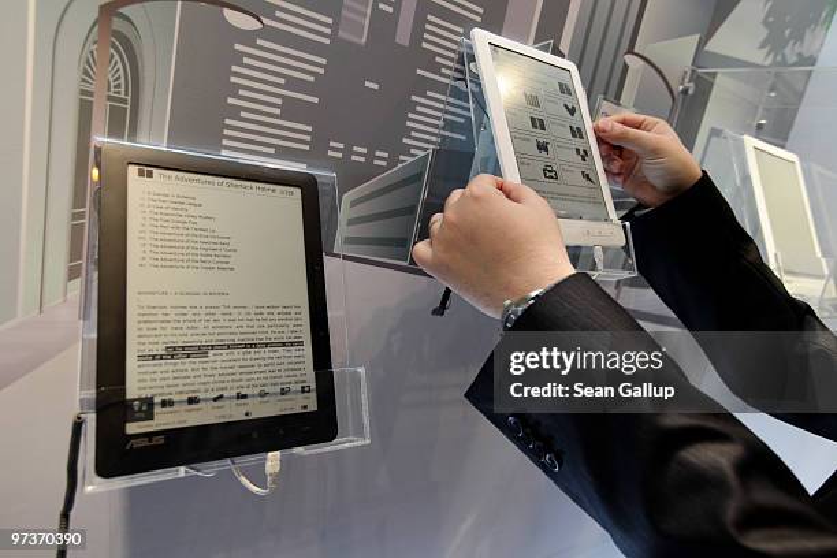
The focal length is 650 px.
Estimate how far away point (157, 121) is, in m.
0.51
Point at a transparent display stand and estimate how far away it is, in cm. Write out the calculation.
Pixel: (338, 339)
Endpoints: (81, 402), (346, 331)
Size in pixels = √((346 − 81)² + (402 − 331)²) = 274 px
Physical size ≈ 20.9 cm
Distance from the camera = focal length × physical size / size in pixels = 650 × 20.9 / 274 = 49.6 cm
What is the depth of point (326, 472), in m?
0.68
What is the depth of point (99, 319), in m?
0.41
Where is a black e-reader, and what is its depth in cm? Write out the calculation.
Pixel: (207, 312)
Endpoints: (198, 156), (215, 460)
Size in pixels = √((215 − 198)² + (460 − 156)²) = 304 px
Physical size ≈ 20.5 cm
Distance from the camera = focal length × physical size / size in pixels = 650 × 20.5 / 304 = 43.8 cm
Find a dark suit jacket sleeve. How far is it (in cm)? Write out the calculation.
Pixel: (735, 300)
Endpoints: (658, 207), (836, 439)
Size in pixels = √((836 − 658)² + (439 − 207)²) = 292 px
Physical size ≈ 28.0 cm
Distance from the camera = focal length × physical size / size in pixels = 650 × 28.0 / 292 = 62.3 cm
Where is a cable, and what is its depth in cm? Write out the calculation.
Pixel: (268, 473)
Endpoints: (238, 480), (281, 468)
Size in pixels = √((281 − 238)² + (480 − 468)²) = 45 px
Physical size ≈ 3.1 cm
Distance from the camera = focal length × physical size / size in pixels = 650 × 3.1 / 45 = 44.8 cm
